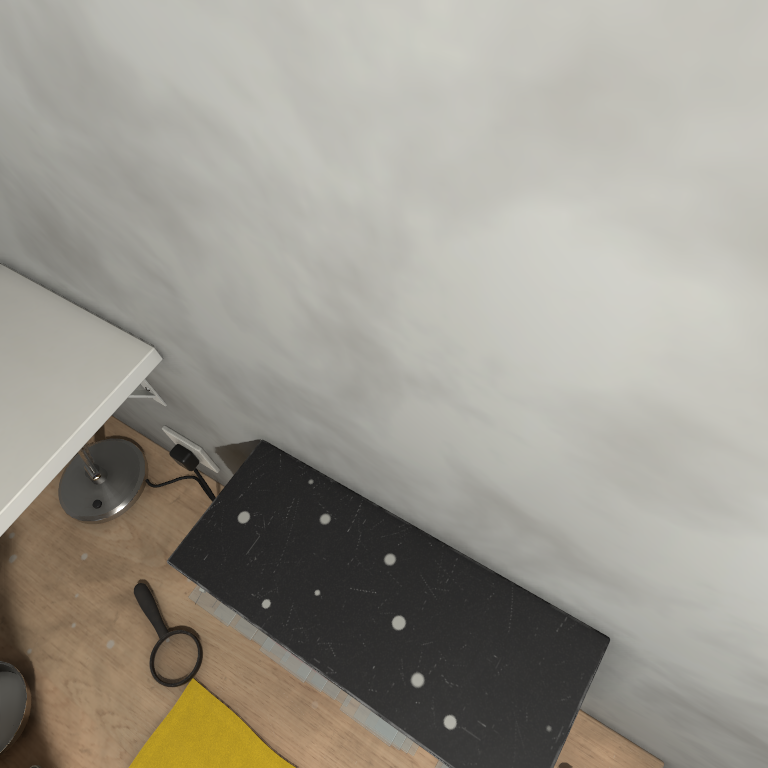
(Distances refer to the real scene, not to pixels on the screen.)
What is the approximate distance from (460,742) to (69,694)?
0.772 metres

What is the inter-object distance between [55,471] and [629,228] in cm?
58.0

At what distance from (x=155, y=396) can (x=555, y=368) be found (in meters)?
0.681

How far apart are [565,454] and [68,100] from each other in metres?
0.327

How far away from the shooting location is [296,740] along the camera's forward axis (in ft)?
3.082

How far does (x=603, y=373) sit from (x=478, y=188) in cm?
9.7

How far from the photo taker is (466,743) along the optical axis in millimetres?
527

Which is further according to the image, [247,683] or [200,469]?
[200,469]

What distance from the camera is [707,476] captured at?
0.282 m

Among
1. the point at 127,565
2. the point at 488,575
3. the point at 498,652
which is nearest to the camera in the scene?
the point at 498,652

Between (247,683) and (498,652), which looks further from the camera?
(247,683)

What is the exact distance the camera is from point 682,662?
50.0cm

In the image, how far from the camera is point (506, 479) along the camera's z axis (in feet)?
1.352

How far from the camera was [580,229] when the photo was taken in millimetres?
212

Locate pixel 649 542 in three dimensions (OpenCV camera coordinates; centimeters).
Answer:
(15.2, 9.1, 36.7)

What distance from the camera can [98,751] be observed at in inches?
38.09

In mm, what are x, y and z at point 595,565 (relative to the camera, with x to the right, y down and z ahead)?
(146, 125, 442)

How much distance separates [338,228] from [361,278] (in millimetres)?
32

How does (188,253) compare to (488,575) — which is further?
(488,575)

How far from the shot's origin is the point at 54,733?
0.990 meters

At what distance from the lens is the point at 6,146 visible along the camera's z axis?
44.9 centimetres

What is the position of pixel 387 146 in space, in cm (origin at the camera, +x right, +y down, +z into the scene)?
(0.1, -8.6, 23.3)

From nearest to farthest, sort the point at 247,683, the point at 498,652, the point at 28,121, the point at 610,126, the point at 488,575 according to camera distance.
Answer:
1. the point at 610,126
2. the point at 28,121
3. the point at 498,652
4. the point at 488,575
5. the point at 247,683
